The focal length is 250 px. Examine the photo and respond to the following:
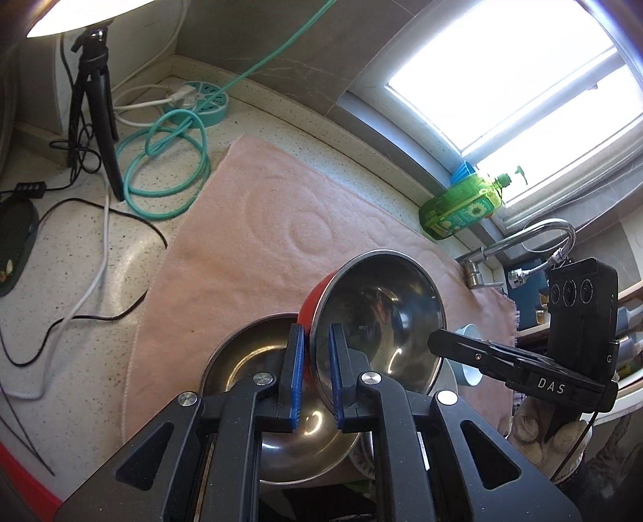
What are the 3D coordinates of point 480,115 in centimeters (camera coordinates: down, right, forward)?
(-39.5, 42.6, 44.6)

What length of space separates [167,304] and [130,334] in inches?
2.44

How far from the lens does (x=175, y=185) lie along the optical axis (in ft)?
0.897

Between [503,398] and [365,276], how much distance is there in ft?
2.350

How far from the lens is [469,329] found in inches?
14.48

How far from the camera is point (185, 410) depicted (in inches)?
2.38

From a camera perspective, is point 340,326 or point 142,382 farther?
point 142,382

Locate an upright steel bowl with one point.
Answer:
(257, 361)

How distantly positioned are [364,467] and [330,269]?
0.252 m

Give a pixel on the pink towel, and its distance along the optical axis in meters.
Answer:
(257, 241), 0.272 meters

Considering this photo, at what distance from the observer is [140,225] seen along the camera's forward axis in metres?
0.234

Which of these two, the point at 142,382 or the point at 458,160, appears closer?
the point at 142,382

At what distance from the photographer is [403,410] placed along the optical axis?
0.202ft

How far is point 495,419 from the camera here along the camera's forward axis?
0.439 metres

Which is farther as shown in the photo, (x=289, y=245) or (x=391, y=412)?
(x=289, y=245)

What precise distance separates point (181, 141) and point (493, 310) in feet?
2.688

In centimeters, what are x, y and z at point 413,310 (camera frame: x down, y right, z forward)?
(3.3, 7.2, 17.3)

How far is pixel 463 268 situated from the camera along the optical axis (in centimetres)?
51.8

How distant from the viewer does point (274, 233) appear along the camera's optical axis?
28.8cm
